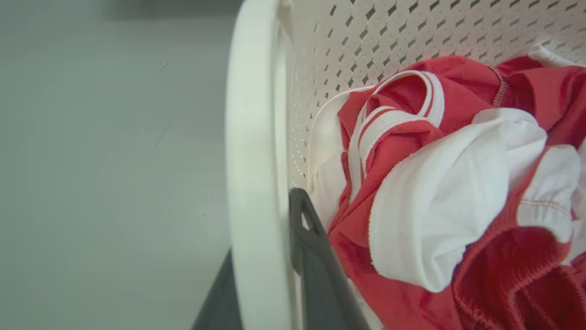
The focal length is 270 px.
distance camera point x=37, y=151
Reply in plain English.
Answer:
From where the picture was taken, point x=37, y=151 is about 9 inches away.
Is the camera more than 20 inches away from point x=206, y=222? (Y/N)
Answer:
N.
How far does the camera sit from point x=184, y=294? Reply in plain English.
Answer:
Seen from the camera, point x=184, y=294 lies at a depth of 8 inches.
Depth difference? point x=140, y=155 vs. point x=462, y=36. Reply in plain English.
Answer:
Along the depth axis, point x=140, y=155 lies beyond point x=462, y=36 by 2 inches.
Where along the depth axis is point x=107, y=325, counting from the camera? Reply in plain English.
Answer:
The estimated depth of point x=107, y=325 from the camera is 8 inches.
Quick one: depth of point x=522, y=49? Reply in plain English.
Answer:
As far as I can tell, point x=522, y=49 is 7 inches from the camera.
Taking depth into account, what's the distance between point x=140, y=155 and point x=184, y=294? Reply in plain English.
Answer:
The distance from point x=140, y=155 to point x=184, y=294 is 5 inches.
